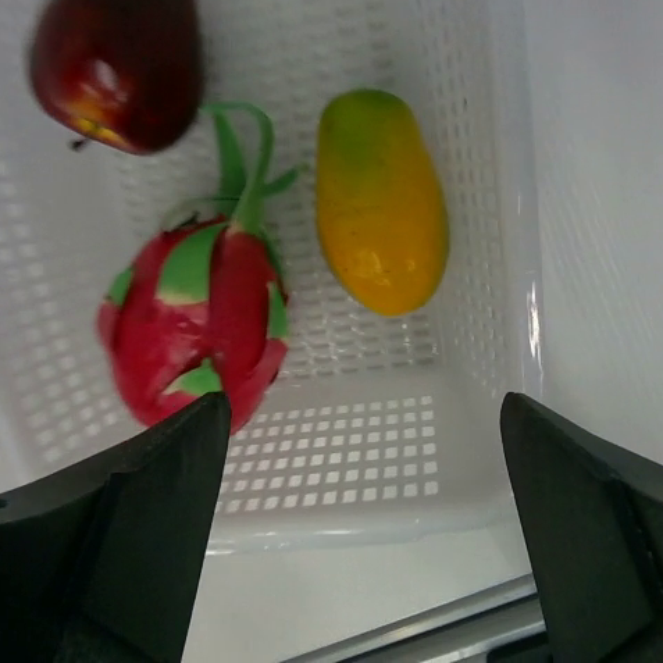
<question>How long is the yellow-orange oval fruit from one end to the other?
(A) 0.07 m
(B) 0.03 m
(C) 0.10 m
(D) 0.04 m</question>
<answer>(C)</answer>
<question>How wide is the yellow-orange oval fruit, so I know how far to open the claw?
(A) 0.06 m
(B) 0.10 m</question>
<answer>(A)</answer>
